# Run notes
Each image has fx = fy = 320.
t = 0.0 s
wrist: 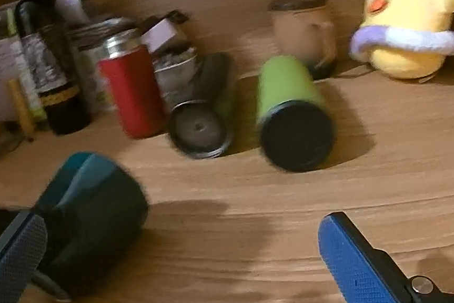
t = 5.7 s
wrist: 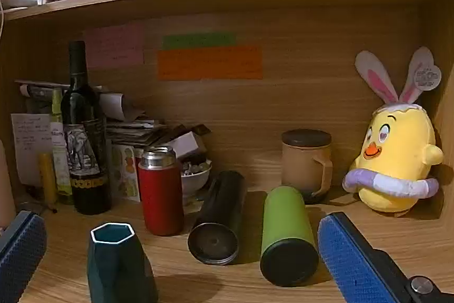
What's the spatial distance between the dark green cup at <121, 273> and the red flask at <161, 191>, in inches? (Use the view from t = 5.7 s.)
6.9

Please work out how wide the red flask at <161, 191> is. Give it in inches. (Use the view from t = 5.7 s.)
2.4

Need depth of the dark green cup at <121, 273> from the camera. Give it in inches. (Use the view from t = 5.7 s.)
11.1

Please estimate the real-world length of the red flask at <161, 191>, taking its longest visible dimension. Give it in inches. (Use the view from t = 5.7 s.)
5.3

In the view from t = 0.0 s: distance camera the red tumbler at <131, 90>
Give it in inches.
14.8

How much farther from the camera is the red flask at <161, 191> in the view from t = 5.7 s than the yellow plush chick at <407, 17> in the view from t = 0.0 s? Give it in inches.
5.6

